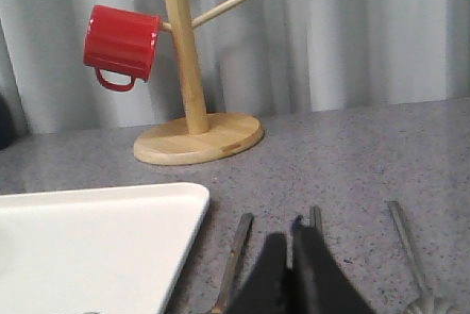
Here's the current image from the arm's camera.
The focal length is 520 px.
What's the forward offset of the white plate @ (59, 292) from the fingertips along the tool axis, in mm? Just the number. 189
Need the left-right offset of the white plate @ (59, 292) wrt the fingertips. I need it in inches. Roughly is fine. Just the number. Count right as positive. -6
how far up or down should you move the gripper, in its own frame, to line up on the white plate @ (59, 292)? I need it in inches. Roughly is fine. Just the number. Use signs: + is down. 6
